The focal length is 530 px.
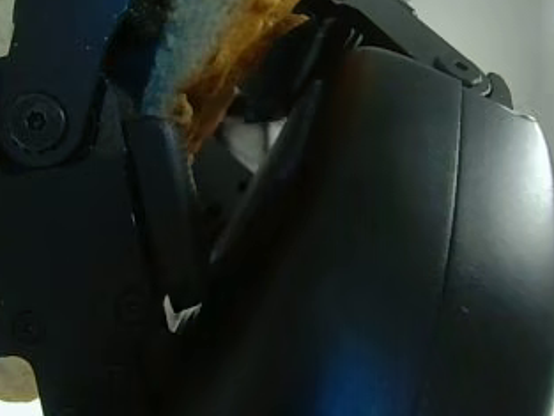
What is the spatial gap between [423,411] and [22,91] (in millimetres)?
64

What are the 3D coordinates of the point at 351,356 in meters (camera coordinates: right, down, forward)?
(0.008, 0.017, 0.064)

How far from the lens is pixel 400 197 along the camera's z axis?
0.073 meters

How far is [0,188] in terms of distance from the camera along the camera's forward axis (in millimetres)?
70

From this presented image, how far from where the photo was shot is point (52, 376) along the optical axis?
74mm

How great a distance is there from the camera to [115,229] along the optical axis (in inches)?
2.87

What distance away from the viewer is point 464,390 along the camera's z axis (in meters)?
0.066

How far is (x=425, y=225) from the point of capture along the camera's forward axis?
2.85 inches

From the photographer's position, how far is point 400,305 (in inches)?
2.63

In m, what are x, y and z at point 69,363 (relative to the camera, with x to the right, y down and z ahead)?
(-0.029, 0.022, 0.074)

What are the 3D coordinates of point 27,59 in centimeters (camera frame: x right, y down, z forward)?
(-3.4, -2.1, 6.8)

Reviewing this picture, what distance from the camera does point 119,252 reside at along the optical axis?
7.3 centimetres

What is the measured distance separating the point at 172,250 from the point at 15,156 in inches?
1.03

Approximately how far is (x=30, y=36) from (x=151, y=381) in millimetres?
52

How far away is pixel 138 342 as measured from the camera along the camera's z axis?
7.5 cm
